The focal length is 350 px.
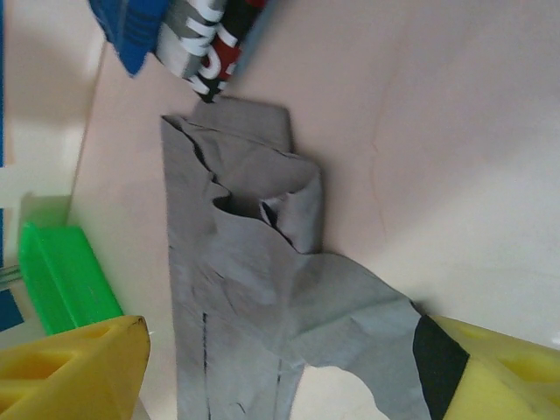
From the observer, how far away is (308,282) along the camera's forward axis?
0.364 metres

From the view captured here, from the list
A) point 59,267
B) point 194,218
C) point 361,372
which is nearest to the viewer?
point 361,372

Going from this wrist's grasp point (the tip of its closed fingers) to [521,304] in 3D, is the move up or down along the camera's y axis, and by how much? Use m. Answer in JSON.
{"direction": "down", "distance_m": 0.036}

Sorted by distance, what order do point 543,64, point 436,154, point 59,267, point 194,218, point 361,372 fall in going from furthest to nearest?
point 59,267 > point 194,218 > point 361,372 > point 436,154 > point 543,64

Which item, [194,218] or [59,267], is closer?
[194,218]

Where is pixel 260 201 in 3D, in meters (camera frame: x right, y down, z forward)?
(-0.018, -0.008, 0.348)

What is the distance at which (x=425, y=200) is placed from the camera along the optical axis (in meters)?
0.275

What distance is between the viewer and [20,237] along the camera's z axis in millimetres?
803

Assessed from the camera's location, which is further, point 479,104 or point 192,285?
point 192,285

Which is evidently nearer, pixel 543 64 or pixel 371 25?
pixel 543 64

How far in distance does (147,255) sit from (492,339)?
607 millimetres

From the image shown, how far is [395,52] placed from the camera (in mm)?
263

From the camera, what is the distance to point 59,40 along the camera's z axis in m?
0.495

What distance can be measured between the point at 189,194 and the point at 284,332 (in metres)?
0.222

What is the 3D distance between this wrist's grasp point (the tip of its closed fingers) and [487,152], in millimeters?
218

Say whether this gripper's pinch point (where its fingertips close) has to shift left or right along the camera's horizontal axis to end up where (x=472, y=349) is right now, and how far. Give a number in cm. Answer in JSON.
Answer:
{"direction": "right", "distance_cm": 3.9}

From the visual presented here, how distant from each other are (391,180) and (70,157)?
0.661 meters

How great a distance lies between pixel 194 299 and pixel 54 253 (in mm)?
387

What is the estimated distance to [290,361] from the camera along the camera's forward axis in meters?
0.420

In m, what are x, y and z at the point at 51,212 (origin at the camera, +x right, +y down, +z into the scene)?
(-0.529, 0.005, 0.794)

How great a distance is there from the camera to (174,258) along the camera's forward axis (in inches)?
21.30

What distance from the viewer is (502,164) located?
235 mm

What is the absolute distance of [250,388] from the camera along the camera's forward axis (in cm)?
48.6

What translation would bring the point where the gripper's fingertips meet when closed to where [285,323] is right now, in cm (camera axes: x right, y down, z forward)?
(0.7, 10.0, 31.1)

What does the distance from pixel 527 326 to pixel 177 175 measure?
0.421 metres

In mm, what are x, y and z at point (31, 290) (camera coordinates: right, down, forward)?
(-621, 203, 855)

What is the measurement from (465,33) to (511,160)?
0.300 ft
